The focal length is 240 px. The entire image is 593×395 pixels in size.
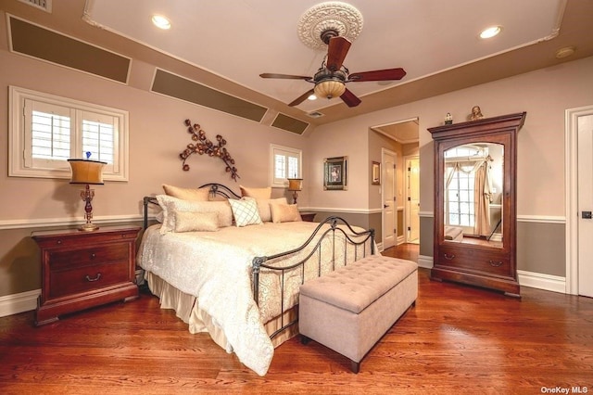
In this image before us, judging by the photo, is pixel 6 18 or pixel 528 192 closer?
pixel 6 18

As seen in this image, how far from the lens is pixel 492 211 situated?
3.06 meters

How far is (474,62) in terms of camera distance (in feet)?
9.51

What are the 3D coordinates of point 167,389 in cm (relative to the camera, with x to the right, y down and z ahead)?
(-78, 115, 147)

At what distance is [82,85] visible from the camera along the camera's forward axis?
2777mm

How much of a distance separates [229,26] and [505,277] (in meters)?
4.07

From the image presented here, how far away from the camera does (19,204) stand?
2438mm

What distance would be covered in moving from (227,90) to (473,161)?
3538 mm

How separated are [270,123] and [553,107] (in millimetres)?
4048

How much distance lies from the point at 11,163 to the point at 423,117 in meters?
5.19

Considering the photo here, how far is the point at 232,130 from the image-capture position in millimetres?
4188

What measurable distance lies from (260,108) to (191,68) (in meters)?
1.42

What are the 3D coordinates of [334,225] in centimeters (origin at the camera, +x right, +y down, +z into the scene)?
(39, 28, 246)

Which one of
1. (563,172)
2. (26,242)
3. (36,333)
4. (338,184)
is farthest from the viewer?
(338,184)

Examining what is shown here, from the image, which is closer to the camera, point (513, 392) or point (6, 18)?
point (513, 392)

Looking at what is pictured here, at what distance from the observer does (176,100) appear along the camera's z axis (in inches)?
138

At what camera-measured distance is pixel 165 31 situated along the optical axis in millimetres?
2371

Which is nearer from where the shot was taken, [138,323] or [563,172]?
[138,323]

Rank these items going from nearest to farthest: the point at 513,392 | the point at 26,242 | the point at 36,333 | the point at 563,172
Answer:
the point at 513,392
the point at 36,333
the point at 26,242
the point at 563,172

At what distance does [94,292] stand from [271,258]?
81.0 inches

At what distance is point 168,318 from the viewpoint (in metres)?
2.36

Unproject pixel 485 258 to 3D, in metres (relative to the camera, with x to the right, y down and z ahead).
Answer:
(2.36, 0.76, 3.07)

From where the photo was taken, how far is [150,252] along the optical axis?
274 cm
